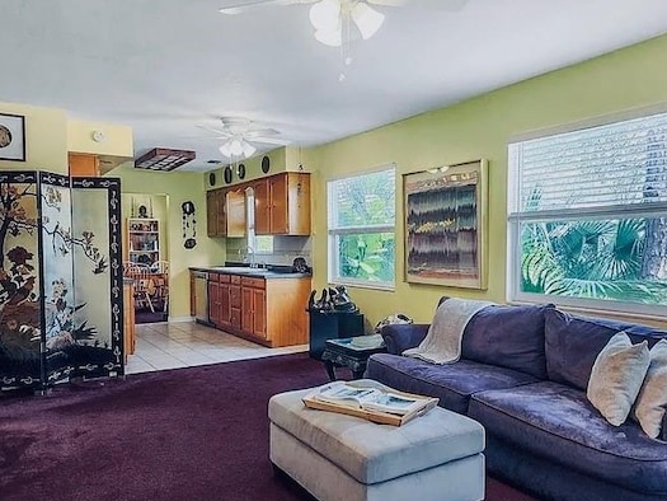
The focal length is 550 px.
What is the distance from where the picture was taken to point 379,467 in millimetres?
2148

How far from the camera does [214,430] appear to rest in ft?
12.0

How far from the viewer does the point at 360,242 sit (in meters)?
6.25

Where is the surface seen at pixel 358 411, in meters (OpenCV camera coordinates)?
(0.12, 0.74, 2.51)

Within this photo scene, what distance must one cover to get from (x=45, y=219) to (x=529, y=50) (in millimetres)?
3976

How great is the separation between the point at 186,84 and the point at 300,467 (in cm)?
294

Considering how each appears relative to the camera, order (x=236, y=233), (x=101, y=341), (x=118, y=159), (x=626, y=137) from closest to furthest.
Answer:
(x=626, y=137), (x=101, y=341), (x=118, y=159), (x=236, y=233)

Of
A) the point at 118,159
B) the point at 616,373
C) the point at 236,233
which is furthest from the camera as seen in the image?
the point at 236,233

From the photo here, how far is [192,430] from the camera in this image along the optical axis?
3.68 meters

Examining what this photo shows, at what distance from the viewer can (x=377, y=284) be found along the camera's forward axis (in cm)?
591

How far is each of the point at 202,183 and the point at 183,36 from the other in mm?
6173

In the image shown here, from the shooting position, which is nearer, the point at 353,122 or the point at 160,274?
the point at 353,122

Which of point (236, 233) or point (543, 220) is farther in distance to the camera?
point (236, 233)

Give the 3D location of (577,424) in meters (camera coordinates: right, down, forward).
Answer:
(1.11, 0.79, 2.42)

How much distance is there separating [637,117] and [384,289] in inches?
119

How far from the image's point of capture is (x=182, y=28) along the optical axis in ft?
10.3

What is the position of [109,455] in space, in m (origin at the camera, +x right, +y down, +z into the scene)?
(-1.32, 1.22, 3.28)

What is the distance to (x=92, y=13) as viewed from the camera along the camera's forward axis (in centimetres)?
292

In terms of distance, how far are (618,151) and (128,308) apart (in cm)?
496

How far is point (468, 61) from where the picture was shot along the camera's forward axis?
368 cm

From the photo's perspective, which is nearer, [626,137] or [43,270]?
[626,137]

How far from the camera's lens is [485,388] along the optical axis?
306 centimetres

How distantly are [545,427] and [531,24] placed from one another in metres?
2.16
